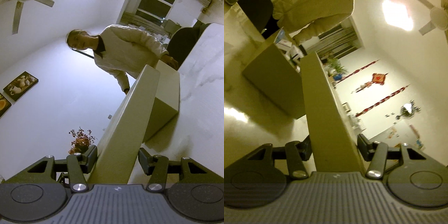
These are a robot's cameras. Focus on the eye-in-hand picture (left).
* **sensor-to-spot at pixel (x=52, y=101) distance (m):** 1.29
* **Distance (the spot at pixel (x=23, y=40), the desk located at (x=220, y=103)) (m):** 2.25
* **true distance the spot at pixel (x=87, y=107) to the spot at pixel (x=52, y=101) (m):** 0.40
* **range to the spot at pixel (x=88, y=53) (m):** 2.11
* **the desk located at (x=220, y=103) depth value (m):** 0.18
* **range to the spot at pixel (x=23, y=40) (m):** 1.39
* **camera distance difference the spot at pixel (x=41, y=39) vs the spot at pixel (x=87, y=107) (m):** 0.30
